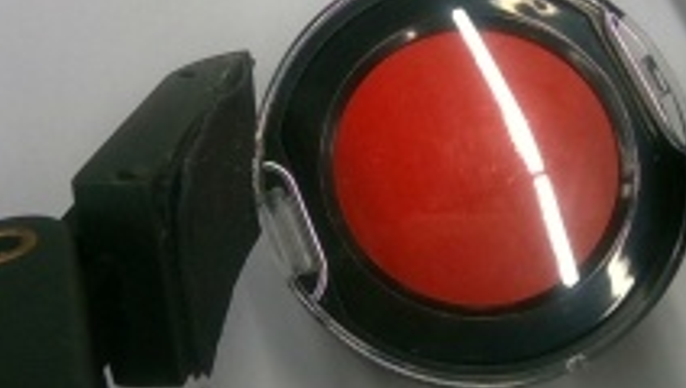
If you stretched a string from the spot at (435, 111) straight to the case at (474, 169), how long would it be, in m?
0.009 metres
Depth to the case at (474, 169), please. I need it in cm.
Approximately 8.9 centimetres.
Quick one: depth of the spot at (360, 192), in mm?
Looks like 92 millimetres.
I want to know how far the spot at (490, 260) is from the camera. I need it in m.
0.089 metres from the camera.
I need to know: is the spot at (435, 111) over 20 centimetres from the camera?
No
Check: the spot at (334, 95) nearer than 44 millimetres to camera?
No
